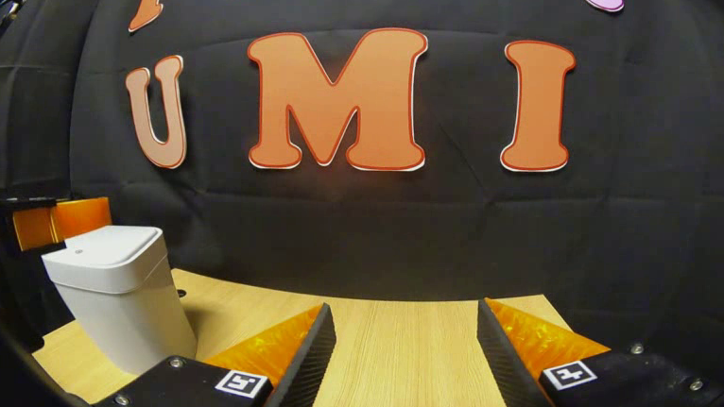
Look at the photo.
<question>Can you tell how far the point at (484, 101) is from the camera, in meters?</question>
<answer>About 0.503 meters</answer>
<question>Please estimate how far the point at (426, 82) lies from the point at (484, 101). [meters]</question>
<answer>About 0.117 meters</answer>
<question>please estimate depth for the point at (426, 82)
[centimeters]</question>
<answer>About 50.8 centimeters</answer>
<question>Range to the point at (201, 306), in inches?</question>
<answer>About 26.1 inches</answer>
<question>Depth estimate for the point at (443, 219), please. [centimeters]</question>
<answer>About 60.8 centimeters</answer>
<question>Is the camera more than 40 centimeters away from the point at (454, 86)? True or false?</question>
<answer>True</answer>
